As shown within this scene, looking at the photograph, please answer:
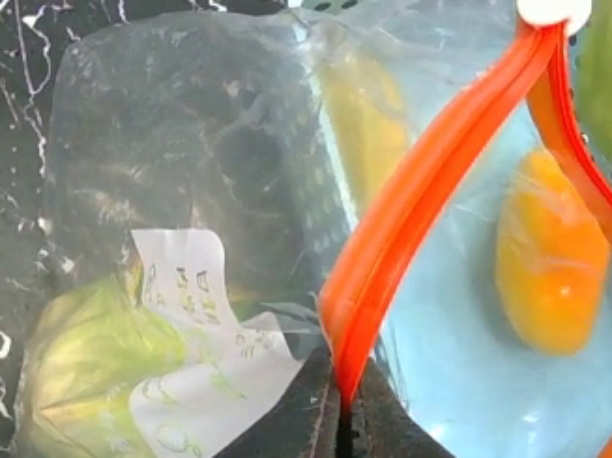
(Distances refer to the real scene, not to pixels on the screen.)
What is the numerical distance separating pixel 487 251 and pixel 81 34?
0.255 meters

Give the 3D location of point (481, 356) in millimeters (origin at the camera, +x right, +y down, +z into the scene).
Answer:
(103, 74, 420)

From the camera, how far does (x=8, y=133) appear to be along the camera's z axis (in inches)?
14.43

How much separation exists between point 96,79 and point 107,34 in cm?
2.6

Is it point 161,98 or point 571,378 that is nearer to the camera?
point 161,98

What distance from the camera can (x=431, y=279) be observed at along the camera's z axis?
0.421 m

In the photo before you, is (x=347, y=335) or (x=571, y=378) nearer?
(x=347, y=335)

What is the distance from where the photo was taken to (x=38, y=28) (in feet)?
1.256

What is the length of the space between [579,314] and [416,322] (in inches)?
3.87

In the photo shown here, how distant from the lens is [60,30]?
38.7cm

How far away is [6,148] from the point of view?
0.364m

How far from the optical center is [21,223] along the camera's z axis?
0.359 metres

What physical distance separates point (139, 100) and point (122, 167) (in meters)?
0.037

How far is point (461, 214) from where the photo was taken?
43.8cm

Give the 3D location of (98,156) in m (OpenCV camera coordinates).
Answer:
(-0.103, -0.036, 0.375)

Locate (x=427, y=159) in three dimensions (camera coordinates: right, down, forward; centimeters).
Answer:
(2.1, -1.2, 12.5)

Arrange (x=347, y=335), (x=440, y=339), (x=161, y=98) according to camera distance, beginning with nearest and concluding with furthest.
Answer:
(x=347, y=335) < (x=161, y=98) < (x=440, y=339)

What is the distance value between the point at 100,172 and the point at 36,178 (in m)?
0.030

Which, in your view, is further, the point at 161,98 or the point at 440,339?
the point at 440,339

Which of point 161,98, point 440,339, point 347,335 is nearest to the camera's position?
point 347,335

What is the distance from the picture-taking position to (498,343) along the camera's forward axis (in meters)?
0.425

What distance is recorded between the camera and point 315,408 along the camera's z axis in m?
0.107

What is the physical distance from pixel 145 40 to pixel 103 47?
2.1 centimetres
